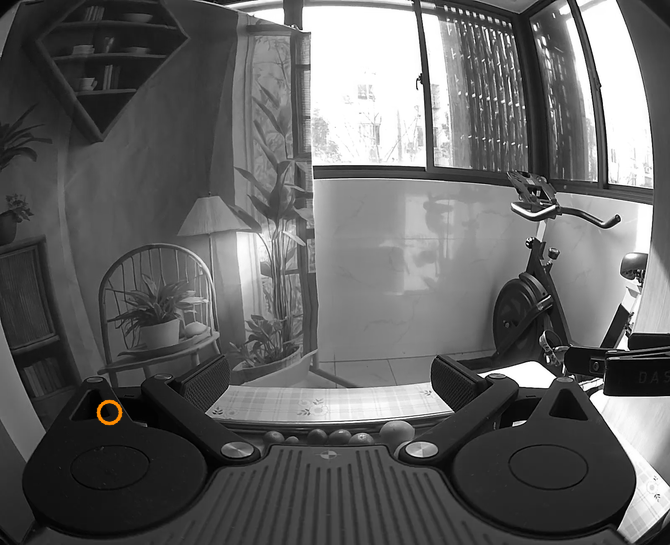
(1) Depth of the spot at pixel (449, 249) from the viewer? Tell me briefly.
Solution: 1588 millimetres.
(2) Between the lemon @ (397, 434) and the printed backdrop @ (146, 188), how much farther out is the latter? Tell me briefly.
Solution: Estimated 321 millimetres.
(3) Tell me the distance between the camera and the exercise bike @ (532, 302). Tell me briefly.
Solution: About 1207 millimetres from the camera.
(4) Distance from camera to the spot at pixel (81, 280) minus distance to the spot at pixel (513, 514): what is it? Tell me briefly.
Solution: The spot at pixel (81, 280) is 656 millimetres farther back.
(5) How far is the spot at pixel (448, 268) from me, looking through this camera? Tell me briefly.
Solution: It's 1618 millimetres away.
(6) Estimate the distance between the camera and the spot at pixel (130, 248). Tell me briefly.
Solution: The spot at pixel (130, 248) sits about 798 millimetres away.
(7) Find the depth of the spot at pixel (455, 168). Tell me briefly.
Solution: Depth: 1577 millimetres.
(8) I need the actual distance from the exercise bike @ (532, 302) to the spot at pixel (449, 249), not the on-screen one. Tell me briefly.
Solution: I get 541 millimetres.
